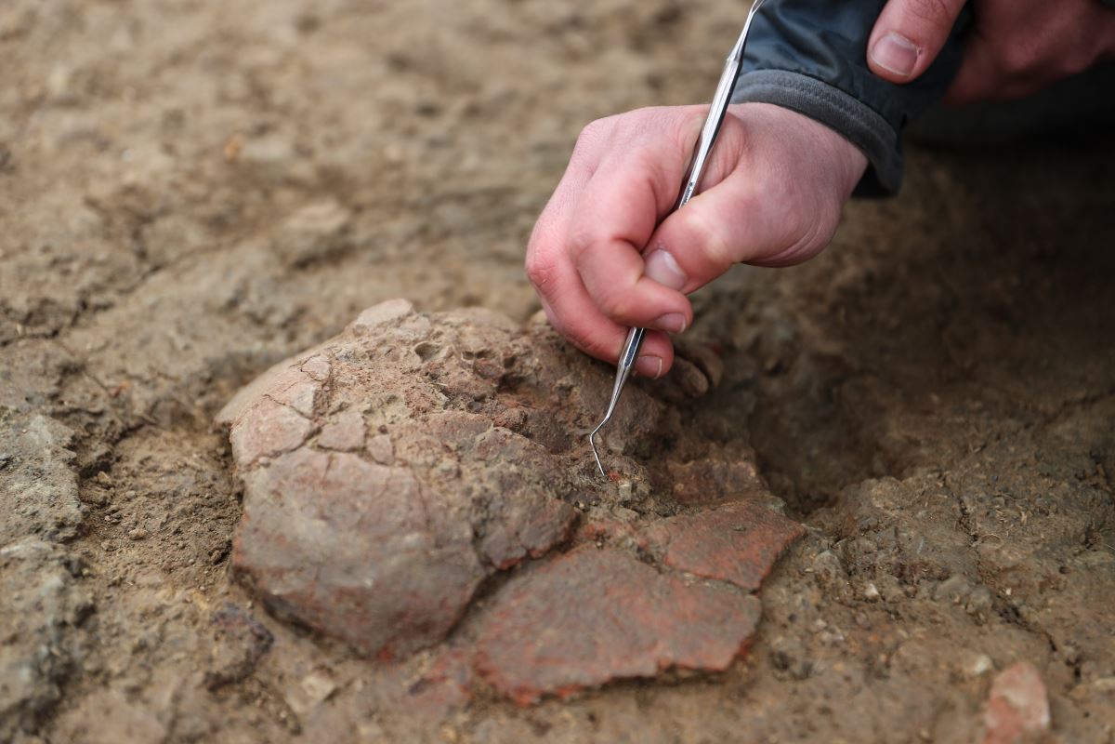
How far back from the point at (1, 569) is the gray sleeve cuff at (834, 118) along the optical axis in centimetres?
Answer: Roughly 7.1 centimetres.
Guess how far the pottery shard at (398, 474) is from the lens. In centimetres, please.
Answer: Roughly 43.6 centimetres.
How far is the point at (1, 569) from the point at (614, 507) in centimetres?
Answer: Roughly 19.9 centimetres.
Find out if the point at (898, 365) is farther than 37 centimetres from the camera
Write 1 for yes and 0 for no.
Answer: 1
